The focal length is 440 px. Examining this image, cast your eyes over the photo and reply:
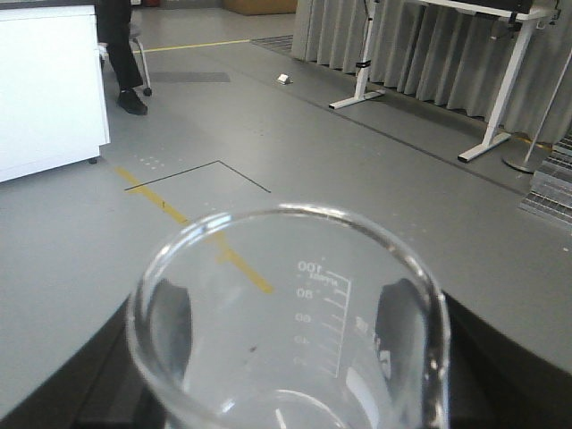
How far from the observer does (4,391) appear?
3.828 feet

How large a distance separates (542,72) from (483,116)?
0.474 meters

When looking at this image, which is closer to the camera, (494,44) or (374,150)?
(374,150)

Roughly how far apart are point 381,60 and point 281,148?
1.618m

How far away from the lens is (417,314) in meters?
0.104

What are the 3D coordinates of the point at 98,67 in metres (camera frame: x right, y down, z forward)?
(-0.855, -0.606, 2.022)

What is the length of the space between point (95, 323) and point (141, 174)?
3.167 feet

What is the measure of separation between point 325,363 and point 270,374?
1.7cm

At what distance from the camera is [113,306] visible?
1.444 metres

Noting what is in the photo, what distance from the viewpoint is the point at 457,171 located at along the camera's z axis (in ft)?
8.391

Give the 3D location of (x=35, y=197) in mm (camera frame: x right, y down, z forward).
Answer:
(-1093, -10, 1934)

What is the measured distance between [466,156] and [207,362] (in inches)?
110.18

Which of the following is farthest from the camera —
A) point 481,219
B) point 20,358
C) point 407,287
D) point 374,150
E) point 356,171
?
point 374,150

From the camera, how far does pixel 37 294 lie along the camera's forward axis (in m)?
1.468

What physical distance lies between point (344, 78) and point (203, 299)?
3.990 m

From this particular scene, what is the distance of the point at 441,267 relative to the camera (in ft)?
5.895

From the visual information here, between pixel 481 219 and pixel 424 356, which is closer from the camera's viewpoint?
pixel 424 356

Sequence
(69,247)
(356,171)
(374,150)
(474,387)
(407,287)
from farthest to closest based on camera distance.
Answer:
(374,150)
(356,171)
(69,247)
(407,287)
(474,387)

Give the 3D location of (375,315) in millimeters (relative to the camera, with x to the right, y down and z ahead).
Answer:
(23, 30, 115)

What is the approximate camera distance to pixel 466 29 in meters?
3.109

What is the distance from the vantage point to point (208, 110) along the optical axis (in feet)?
9.849

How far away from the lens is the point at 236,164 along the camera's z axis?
2.377 meters
